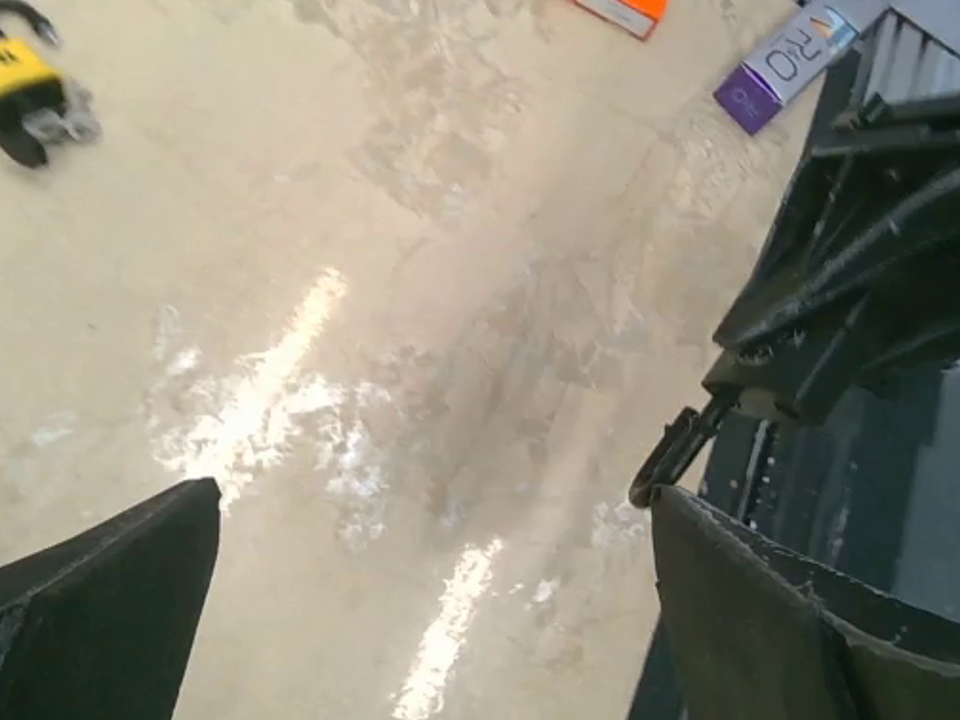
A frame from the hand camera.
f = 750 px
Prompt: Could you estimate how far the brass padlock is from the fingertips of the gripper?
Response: Approximately 37.6 centimetres.

